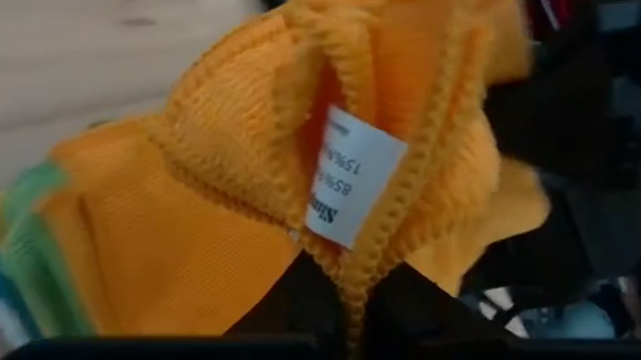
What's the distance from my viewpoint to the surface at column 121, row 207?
16.6 cm

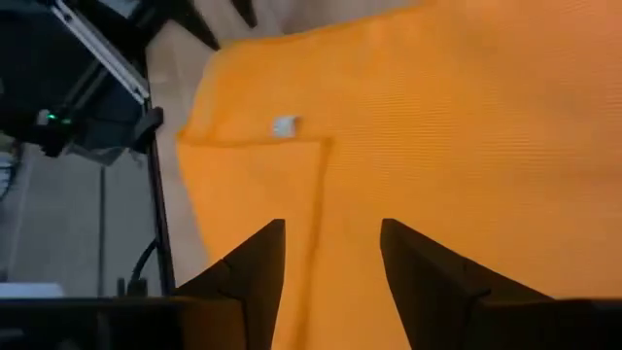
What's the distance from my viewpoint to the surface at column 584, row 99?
14.7 cm

